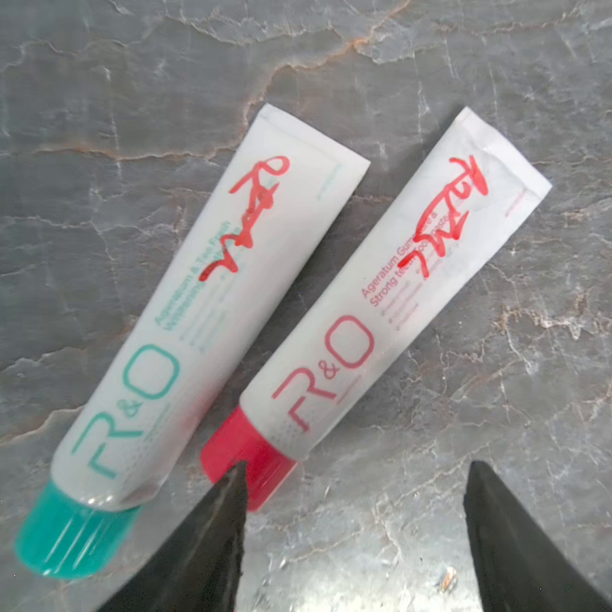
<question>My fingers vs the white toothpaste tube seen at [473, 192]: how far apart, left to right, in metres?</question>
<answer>right by 0.044 meters</answer>
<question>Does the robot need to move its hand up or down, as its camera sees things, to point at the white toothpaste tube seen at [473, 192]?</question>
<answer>up</answer>
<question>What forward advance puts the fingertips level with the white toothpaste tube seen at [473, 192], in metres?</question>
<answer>0.065 meters</answer>
